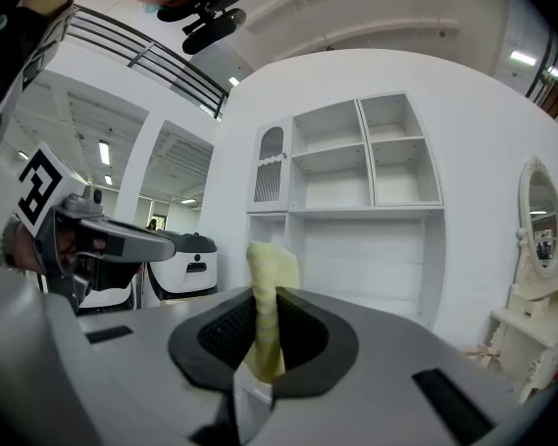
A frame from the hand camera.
distance from camera to the cloth, in cm? Number only. If it isn't there, say not visible. -> 10
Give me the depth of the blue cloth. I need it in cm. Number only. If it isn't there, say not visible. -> not visible
